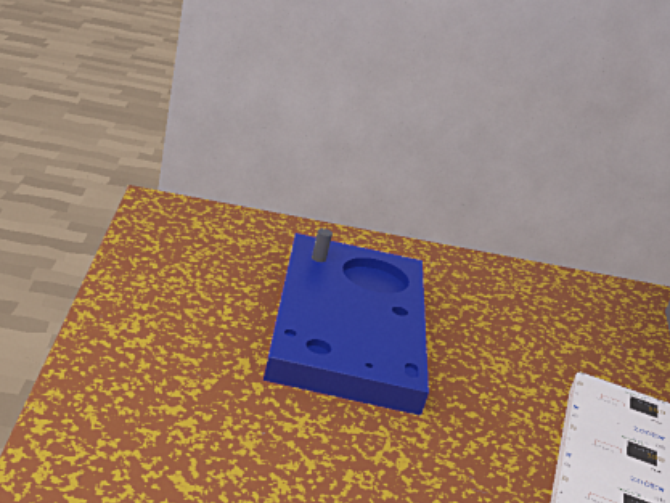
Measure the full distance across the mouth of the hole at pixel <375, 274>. about 0.05 metres
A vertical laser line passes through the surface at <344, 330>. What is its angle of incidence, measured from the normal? about 0°
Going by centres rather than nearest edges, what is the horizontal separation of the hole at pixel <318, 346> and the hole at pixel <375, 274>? about 0.12 metres
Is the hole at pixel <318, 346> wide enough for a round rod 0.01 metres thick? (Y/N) Y
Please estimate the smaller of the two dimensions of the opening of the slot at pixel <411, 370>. about 0.01 metres
